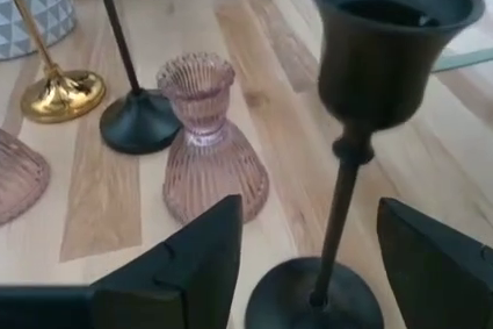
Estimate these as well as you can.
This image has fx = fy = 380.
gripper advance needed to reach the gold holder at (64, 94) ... 203 millimetres
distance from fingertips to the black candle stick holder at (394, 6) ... 59 millimetres
